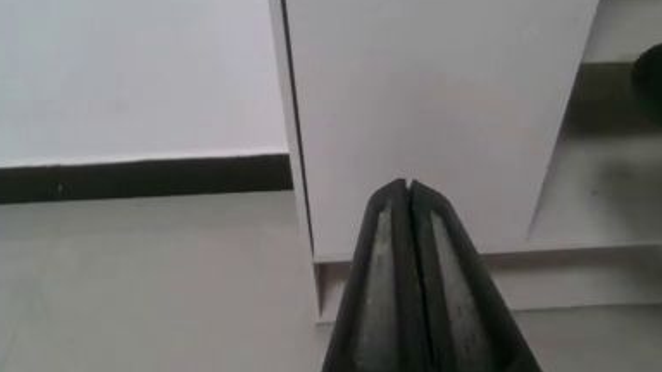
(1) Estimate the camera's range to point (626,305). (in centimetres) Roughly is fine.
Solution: around 80 cm
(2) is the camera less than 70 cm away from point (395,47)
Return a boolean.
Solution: true
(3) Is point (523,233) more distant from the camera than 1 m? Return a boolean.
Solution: false
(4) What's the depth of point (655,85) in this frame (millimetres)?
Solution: around 481 mm
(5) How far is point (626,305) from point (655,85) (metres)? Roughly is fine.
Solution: around 0.45 m
